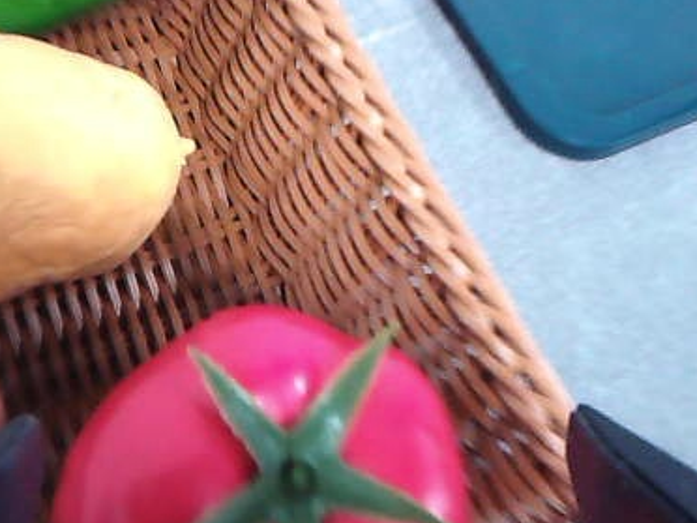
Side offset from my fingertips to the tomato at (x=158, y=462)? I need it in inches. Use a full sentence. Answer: In the left-right direction, the tomato at (x=158, y=462) is displaced from the claw by 1.1 in left.
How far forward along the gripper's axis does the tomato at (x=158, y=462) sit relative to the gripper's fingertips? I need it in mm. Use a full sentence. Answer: In the gripper's forward direction, the gap from the tips to the tomato at (x=158, y=462) measures 21 mm.
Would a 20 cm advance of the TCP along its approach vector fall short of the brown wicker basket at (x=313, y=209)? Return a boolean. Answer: False
